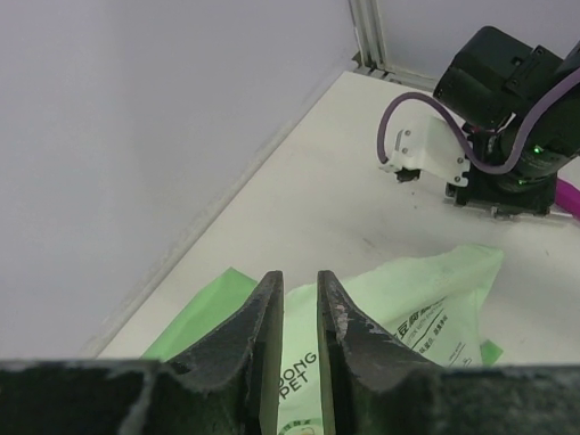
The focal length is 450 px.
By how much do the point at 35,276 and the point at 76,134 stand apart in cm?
17.1

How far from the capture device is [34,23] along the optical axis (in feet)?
1.378

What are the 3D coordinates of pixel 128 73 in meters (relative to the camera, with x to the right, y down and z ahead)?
(-0.181, -0.162, 0.505)

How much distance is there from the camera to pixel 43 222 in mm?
500

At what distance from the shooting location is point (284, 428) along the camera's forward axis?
282mm

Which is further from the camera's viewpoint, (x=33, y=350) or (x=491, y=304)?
(x=33, y=350)

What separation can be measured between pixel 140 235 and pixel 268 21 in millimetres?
345

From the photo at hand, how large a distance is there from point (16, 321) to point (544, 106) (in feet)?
1.878

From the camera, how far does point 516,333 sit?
0.462 meters

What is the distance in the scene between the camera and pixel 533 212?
42.4 cm

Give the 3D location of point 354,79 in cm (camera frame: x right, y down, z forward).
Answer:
(11.2, -23.9, 76.5)

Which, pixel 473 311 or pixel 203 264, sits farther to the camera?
pixel 203 264

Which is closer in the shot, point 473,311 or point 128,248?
point 473,311

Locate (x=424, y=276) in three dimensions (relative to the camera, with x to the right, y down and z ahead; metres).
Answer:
(0.096, 0.042, 0.313)

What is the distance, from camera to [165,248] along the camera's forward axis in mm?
647

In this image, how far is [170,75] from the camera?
54.6 centimetres

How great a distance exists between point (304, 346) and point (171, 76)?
0.398 m

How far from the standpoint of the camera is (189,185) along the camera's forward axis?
2.083 feet

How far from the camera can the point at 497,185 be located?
41.4 centimetres

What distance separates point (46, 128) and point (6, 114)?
0.038 meters

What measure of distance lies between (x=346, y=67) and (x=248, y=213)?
1.078 ft

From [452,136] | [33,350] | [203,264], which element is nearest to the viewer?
[452,136]

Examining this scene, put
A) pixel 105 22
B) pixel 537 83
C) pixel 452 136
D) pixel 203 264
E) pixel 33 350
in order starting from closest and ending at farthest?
pixel 537 83, pixel 452 136, pixel 105 22, pixel 33 350, pixel 203 264
